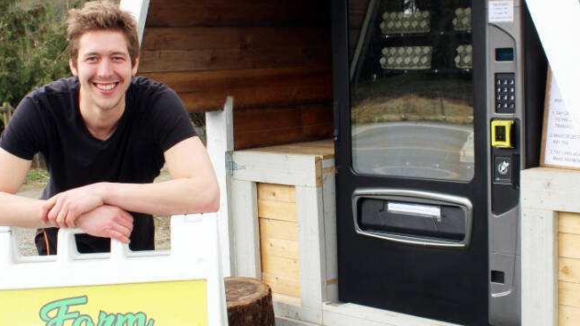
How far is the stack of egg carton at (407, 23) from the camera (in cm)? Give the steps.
Endpoints: (379, 23), (430, 21)
Actual span ≈ 24.1 cm
Span in the image = √((430 - 379)² + (23 - 21)²) = 51 px
Focal length ≈ 830 px
Depth = focal length · actual span / span in the image = 830 · 24.1 / 51 = 392.2 cm
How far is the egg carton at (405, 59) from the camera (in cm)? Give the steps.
Endpoints: (379, 59), (432, 57)
Actual span ≈ 25.2 cm
Span in the image = √((432 - 379)² + (59 - 57)²) = 53 px
Depth = focal length · actual span / span in the image = 830 · 25.2 / 53 = 394.6 cm
